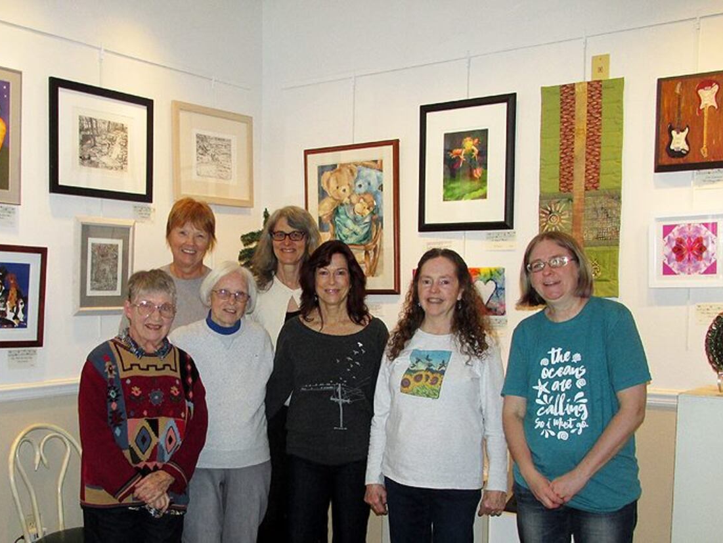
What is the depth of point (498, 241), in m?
3.857
